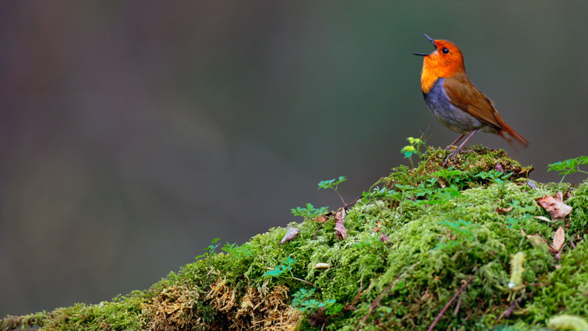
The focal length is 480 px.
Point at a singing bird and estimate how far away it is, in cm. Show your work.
Location: (458, 97)
Opposite edges: (424, 35), (525, 146)
Size in pixels = √((525 - 424)² + (146 - 35)²) = 150 px
True size ≈ 14.7 cm
Distance from the camera = focal length · true size / size in pixels = 480 · 14.7 / 150 = 47.0 cm
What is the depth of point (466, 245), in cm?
26.5
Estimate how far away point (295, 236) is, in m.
0.353
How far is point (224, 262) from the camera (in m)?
0.347
